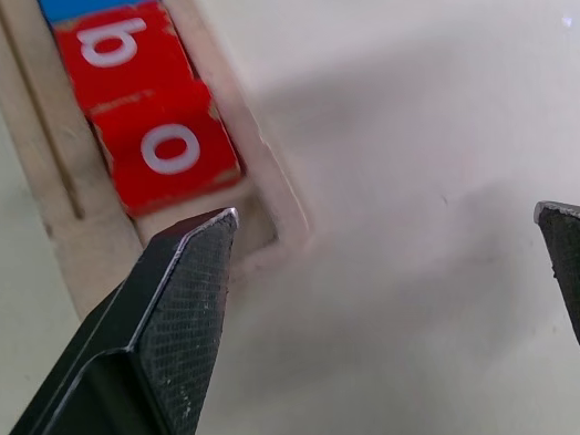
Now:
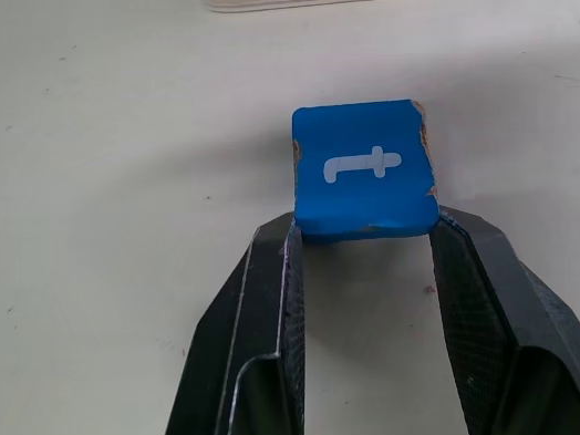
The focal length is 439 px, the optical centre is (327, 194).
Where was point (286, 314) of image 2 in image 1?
on the gripper
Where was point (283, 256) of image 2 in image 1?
on the gripper
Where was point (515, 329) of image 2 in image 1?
on the gripper
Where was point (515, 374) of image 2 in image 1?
on the gripper
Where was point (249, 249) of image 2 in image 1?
on the gripper
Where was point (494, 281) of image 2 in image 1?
on the gripper
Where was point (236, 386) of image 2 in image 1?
on the gripper
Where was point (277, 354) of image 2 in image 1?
on the gripper
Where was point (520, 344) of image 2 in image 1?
on the gripper
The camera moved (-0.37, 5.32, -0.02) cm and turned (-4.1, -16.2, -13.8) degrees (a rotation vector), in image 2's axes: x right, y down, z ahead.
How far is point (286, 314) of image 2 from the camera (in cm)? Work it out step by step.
Match in image 1: it moves with the camera, so can't triangulate
Depth ≈ 6.6 cm
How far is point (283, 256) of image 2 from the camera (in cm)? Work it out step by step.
Match in image 1: it moves with the camera, so can't triangulate
Depth ≈ 7.5 cm
